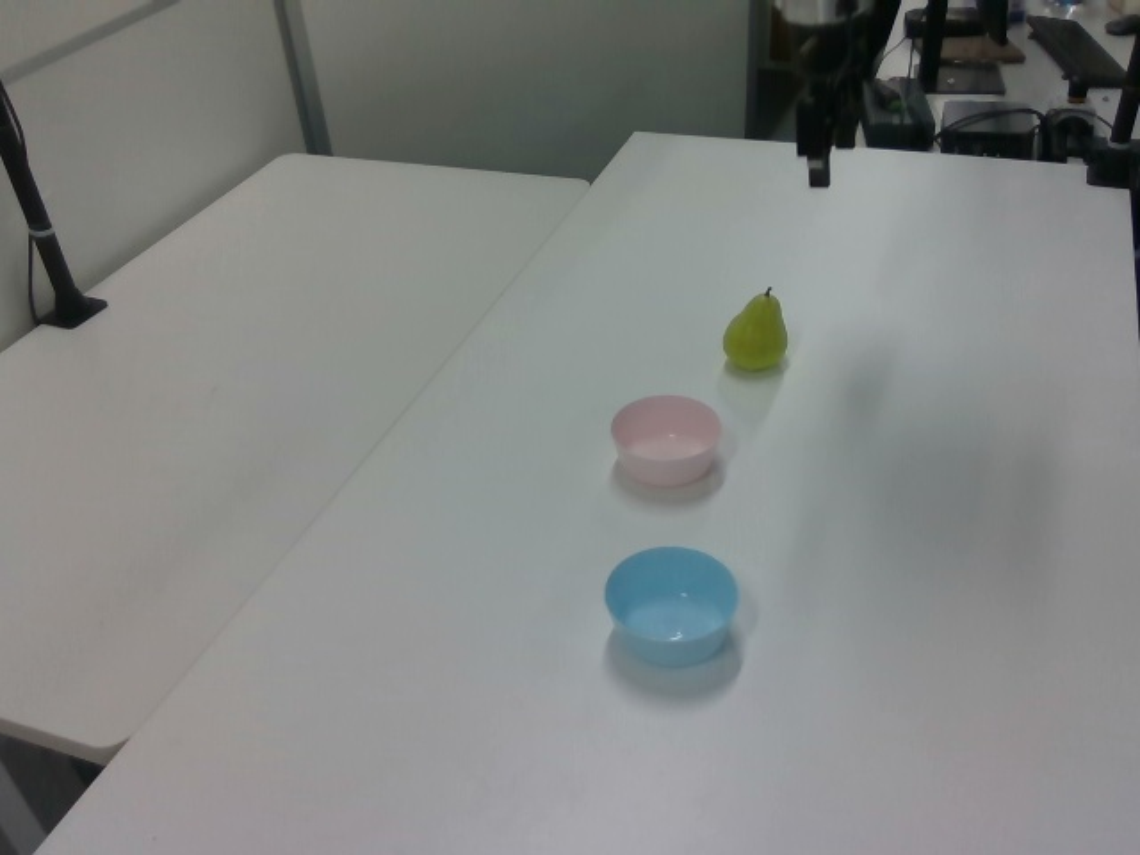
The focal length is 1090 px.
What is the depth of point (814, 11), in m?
1.047
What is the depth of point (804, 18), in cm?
105.6
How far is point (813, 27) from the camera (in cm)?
107.0
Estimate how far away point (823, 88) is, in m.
1.097
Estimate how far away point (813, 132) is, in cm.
109.5
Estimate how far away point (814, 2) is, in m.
1.041
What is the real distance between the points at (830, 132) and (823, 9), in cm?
12.5
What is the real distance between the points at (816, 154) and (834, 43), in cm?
10.6
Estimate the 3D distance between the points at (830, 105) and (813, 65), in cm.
4.8
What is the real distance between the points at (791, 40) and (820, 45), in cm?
3.5
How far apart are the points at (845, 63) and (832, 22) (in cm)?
4.8
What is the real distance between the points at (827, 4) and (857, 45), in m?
0.061
